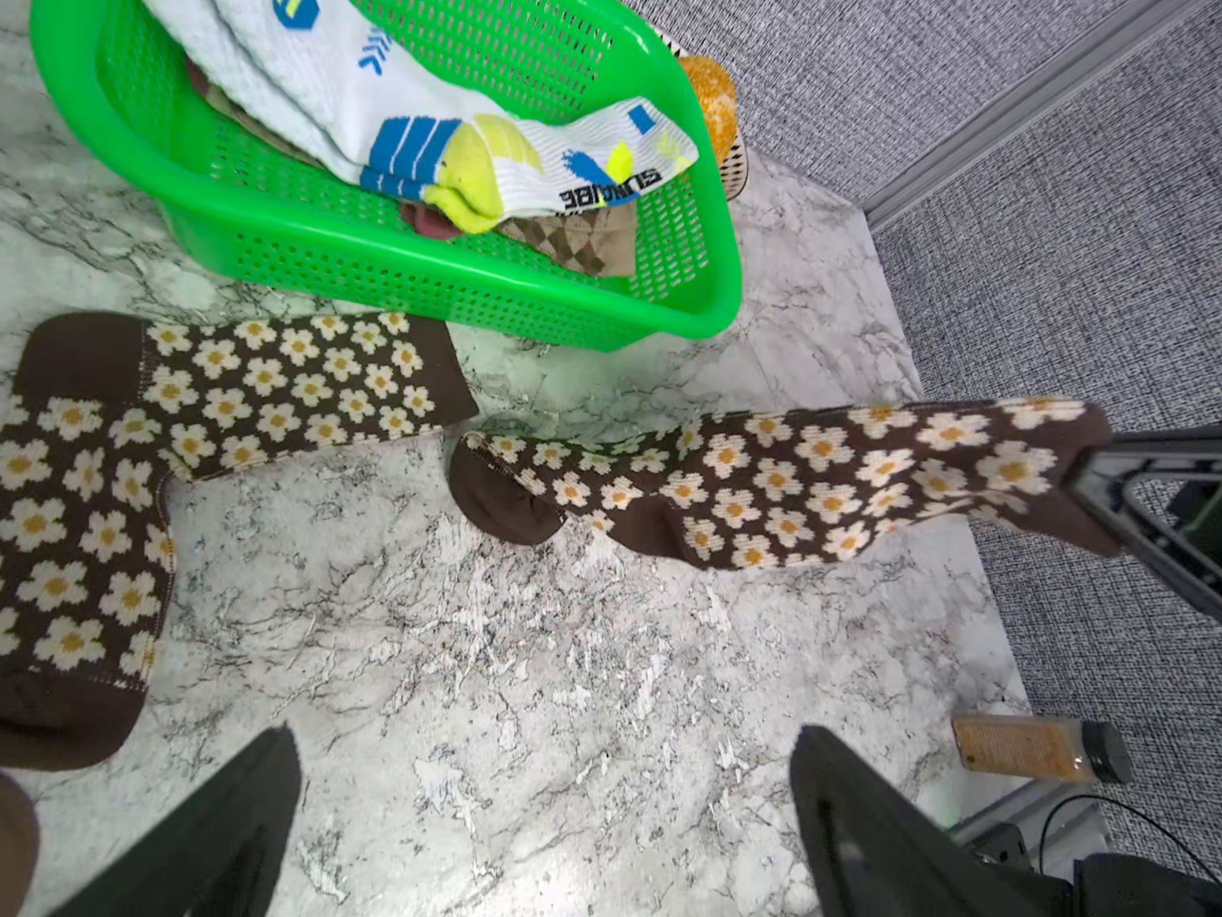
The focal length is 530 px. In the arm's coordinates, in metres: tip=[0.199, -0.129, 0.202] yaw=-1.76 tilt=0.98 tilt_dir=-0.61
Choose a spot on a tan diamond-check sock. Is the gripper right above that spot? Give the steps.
Tan diamond-check sock: pixel (579, 241)
Where the gripper would land: (327, 712)
Offset right in the picture ≈ 0.144 m
Offset up in the picture ≈ 0.314 m
Picture right, in the arm's axes = (cos(yaw), sin(yaw)) = (cos(-1.76), sin(-1.76)) = (-0.188, -0.982)
Picture up, in the arm's axes = (-sin(yaw), cos(yaw)) = (0.982, -0.188)
Move = offset right × picture right + offset up × picture up = 0.144 × (-0.188, -0.982) + 0.314 × (0.982, -0.188) = (0.281, -0.200) m
Goal = tip + move = (0.199, -0.129) + (0.281, -0.200) = (0.480, -0.329) m
Distance to move = √(0.281² + (-0.200)²) = 0.345 m
Lined up (within 0.02 m)? 0.345 ≥ 0.02, so no
